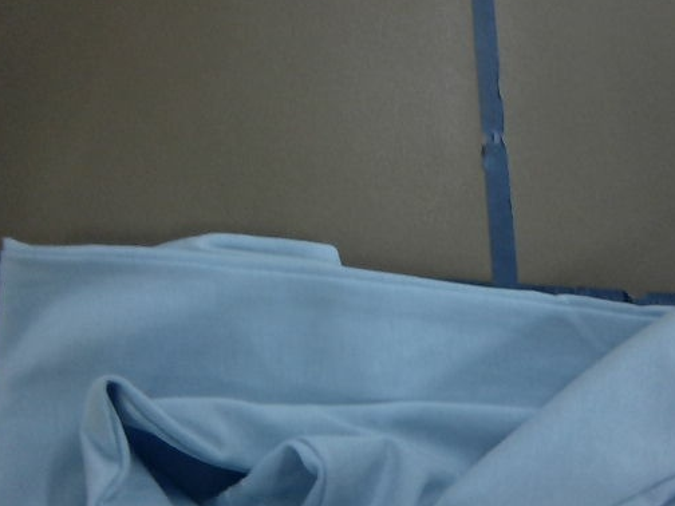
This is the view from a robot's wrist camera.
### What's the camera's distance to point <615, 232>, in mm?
247 mm

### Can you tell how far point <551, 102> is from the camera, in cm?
26.0 cm

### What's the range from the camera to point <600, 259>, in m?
0.243 m

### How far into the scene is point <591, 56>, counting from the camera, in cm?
27.1 cm

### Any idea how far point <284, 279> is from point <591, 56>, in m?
0.173 m

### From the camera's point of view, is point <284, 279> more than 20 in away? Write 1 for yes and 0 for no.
0

